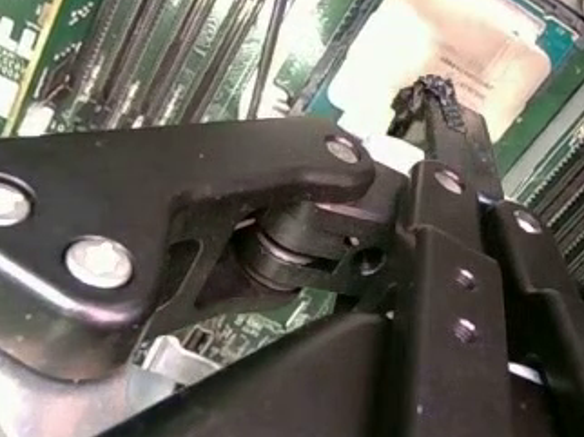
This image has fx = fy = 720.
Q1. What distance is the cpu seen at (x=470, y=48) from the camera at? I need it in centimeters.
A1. 16.2

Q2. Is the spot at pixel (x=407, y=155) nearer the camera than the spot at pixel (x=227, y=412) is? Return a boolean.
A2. False

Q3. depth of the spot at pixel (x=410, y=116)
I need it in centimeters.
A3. 16.1

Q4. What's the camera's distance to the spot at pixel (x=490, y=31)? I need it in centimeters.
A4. 16.0

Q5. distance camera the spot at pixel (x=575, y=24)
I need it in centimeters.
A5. 15.9

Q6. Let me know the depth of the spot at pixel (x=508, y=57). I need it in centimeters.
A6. 16.3

